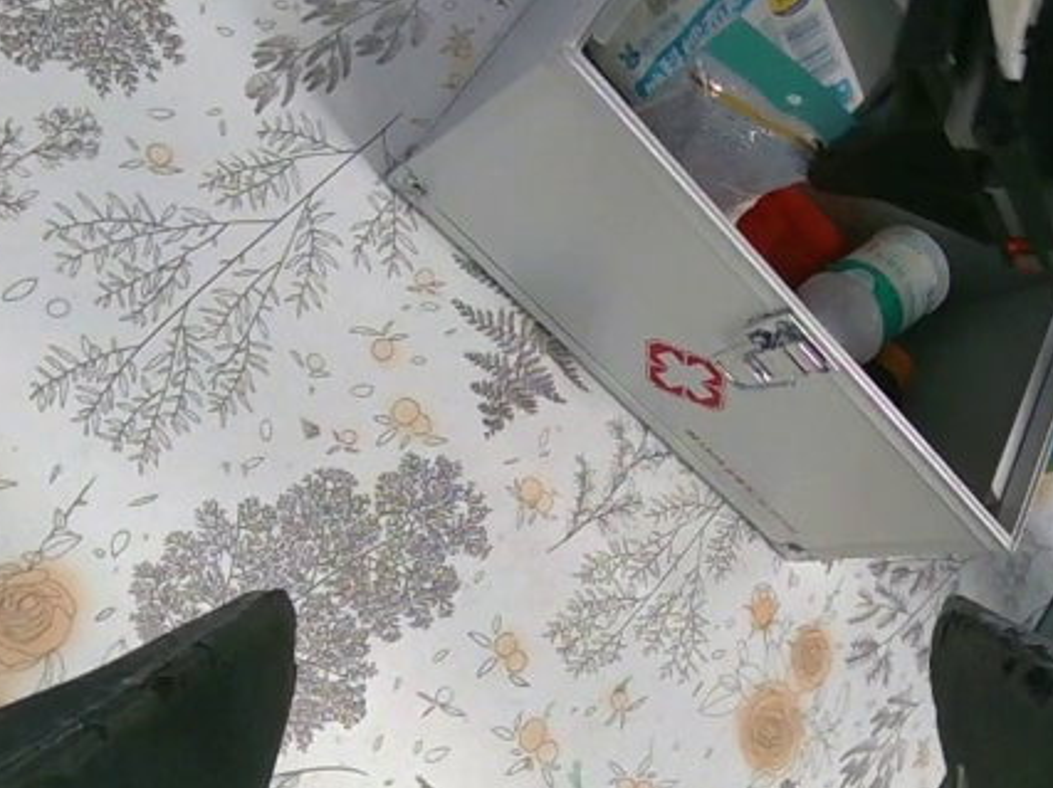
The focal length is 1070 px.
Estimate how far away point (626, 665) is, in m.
0.44
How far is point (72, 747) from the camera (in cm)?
9.0
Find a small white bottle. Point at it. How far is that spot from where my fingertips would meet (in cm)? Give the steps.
Where the fingertips would meet: pixel (602, 617), depth ≈ 14.9 cm
Small white bottle: pixel (871, 297), depth ≈ 46.8 cm
Ahead = object depth − fingertip depth = 46.8 − 14.9 = 31.9 cm
Right of the fingertips ≈ 11.4 cm
Down from the fingertips ≈ -10.1 cm
Total distance = √(ahead² + right² + down²) = √(31.9² + 11.4² + (-10.1)²) = 35.3 cm
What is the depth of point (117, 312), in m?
0.33
